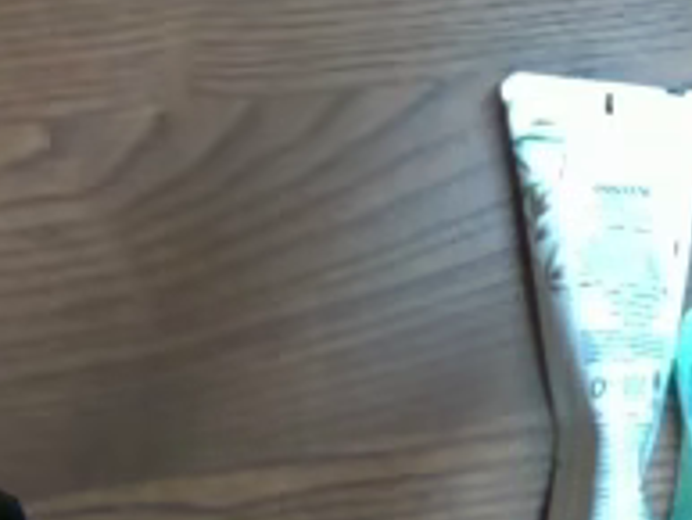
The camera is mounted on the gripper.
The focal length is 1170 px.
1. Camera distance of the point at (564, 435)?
around 38.7 centimetres
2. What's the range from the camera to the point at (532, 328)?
around 40.8 centimetres
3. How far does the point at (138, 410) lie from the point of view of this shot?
around 42.0 centimetres
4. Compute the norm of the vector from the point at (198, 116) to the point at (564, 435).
around 16.5 centimetres
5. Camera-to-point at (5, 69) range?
around 42.3 centimetres
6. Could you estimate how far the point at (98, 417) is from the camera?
around 42.1 centimetres
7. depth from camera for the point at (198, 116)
around 41.8 centimetres
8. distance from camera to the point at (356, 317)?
around 41.4 centimetres
